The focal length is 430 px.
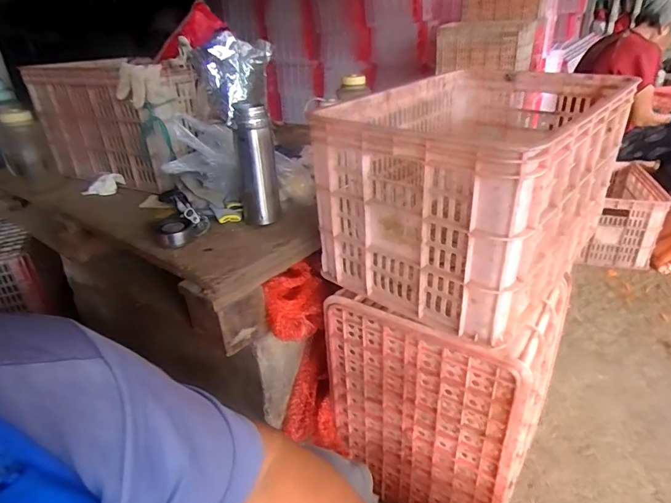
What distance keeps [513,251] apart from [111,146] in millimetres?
954

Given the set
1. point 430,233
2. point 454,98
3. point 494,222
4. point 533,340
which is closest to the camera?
point 494,222

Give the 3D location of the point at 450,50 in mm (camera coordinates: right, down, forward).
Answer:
(630, -1101, 2367)

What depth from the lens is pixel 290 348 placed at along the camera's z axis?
82.4cm

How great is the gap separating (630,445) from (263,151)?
1053 mm

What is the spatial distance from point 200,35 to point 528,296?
3.175ft

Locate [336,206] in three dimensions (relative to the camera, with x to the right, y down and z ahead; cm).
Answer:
(0.1, -6.8, 66.3)

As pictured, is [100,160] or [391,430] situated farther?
[100,160]

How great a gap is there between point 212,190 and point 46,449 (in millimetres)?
735

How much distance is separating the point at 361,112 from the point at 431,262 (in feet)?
0.93

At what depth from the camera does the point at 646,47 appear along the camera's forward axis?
68.04 inches

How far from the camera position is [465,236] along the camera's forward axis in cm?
54.2

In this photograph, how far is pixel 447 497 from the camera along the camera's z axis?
785 millimetres

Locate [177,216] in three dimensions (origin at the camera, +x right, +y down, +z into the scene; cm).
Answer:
(-31.9, -7.0, 87.5)

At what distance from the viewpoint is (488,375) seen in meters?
0.61

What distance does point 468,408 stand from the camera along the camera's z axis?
2.189ft

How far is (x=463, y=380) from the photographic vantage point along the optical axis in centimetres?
64.6

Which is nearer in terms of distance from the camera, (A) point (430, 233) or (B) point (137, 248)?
(A) point (430, 233)

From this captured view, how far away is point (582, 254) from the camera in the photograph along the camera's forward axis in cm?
168.1

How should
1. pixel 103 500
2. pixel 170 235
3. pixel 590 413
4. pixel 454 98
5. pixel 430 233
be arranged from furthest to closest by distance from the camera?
pixel 590 413 → pixel 454 98 → pixel 170 235 → pixel 430 233 → pixel 103 500

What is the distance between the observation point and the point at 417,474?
32.08 inches

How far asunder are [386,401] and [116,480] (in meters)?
0.60

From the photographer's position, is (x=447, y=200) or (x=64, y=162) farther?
(x=64, y=162)
